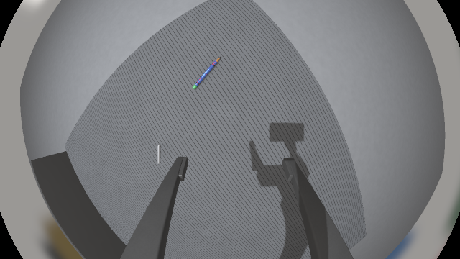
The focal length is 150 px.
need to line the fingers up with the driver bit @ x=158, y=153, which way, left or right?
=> Left.
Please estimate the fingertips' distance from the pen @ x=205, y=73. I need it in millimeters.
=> 257 millimeters.
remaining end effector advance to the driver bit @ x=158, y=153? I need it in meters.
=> 0.169 meters.
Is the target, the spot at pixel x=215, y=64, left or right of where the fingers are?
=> Left.
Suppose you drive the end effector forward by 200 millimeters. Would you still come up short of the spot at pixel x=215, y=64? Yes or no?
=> Yes.
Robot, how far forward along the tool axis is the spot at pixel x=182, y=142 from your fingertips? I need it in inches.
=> 7.3 inches.
